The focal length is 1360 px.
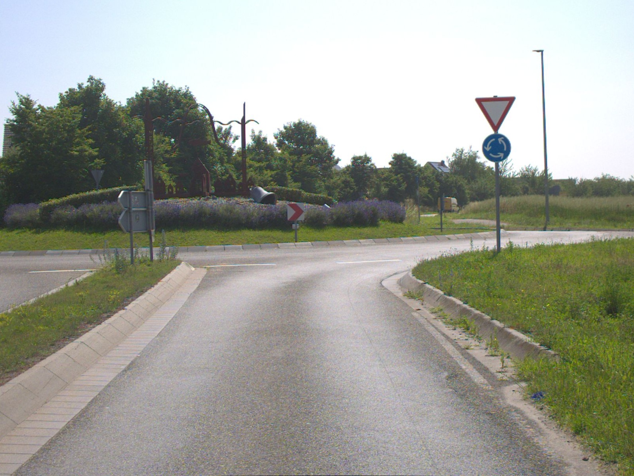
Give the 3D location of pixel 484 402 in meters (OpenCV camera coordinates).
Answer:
(1.12, 1.09, 9.07)

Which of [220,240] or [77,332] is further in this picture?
[220,240]

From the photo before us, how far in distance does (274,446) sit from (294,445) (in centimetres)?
11

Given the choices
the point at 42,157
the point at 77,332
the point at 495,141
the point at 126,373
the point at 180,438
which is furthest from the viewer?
the point at 42,157

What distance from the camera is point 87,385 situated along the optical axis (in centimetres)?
998

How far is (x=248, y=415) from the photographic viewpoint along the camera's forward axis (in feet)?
27.7

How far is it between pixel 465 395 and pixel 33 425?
3.08 metres

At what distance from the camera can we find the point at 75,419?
27.1ft

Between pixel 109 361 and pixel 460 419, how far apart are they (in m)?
4.29

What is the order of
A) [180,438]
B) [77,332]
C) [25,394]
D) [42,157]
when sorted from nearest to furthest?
[180,438] < [25,394] < [77,332] < [42,157]

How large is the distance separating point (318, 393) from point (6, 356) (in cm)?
259

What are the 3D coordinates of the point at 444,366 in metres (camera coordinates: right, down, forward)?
(1.05, 1.05, 11.23)

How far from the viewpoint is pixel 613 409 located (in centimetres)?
807

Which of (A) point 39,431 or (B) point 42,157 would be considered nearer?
(A) point 39,431

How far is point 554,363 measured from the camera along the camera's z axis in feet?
33.5

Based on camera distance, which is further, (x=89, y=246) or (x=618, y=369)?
(x=89, y=246)

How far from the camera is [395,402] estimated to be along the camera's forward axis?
910 centimetres

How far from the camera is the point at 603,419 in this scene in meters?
8.06

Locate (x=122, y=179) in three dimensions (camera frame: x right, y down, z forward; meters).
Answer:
(-11.27, -3.36, 78.85)

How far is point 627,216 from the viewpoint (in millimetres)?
68769

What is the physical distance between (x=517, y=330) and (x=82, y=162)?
205 ft

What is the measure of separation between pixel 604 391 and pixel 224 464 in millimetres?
3083

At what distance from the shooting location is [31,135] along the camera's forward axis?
7491 cm
